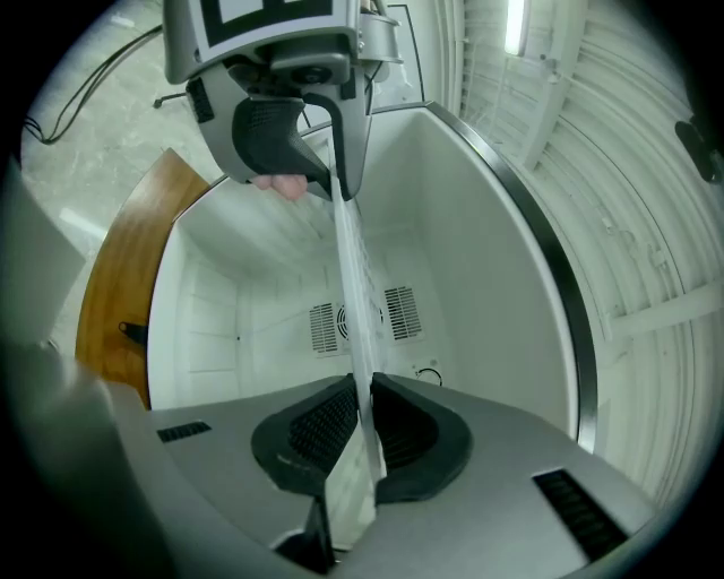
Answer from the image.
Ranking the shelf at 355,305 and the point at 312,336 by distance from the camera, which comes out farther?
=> Farther: the point at 312,336
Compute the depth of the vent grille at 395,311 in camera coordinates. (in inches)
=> Approximately 11.1 in.
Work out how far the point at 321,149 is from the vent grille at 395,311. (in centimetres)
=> roughly 25.7 cm
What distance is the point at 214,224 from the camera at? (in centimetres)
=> The point at 214,224 sits about 21.4 cm away.
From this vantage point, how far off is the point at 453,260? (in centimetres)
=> Estimated at 19.1 cm.
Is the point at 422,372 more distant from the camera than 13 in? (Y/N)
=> N.
